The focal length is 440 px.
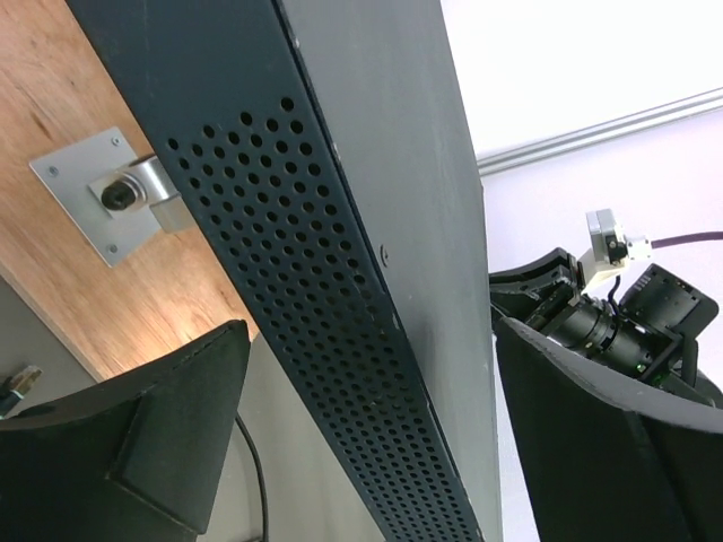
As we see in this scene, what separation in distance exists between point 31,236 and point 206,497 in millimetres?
312

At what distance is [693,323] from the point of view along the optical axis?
0.425m

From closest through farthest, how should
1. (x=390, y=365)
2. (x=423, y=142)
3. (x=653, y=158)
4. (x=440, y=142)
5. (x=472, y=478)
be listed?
(x=390, y=365)
(x=472, y=478)
(x=423, y=142)
(x=440, y=142)
(x=653, y=158)

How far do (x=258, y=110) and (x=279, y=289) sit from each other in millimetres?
48

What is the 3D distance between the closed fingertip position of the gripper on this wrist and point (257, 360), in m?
0.430

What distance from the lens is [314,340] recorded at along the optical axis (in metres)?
0.129

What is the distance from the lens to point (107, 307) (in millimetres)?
372

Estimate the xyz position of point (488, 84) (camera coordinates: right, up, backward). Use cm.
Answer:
(24.2, 37.3, -87.3)

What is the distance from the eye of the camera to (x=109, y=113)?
412mm

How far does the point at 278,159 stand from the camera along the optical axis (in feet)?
0.327

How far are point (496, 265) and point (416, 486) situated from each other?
0.821 meters

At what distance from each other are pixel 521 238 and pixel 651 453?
90.8 centimetres

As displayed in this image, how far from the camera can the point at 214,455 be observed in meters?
0.119

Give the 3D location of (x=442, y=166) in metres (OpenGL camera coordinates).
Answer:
(0.041, 0.058, -0.242)

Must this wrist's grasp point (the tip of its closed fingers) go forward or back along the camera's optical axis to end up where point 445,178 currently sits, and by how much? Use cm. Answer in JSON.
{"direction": "forward", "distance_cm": 9.8}

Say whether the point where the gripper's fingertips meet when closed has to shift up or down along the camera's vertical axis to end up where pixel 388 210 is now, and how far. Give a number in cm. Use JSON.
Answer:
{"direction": "up", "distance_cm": 3.7}

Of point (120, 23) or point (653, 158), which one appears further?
point (653, 158)

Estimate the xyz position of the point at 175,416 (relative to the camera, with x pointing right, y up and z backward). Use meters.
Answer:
(-0.043, -0.032, -0.098)

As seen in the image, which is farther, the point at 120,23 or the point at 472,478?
the point at 472,478

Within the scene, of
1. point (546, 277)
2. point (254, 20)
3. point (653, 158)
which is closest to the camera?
point (254, 20)

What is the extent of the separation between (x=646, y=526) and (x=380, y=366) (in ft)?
0.244

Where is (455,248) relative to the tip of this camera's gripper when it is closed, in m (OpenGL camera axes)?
(0.046, 0.031, -0.087)

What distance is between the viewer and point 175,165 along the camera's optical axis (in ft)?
0.346

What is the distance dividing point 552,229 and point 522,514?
0.555m

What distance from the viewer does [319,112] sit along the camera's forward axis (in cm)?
9.2

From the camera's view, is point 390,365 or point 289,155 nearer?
point 289,155

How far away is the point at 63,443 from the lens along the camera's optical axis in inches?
2.49
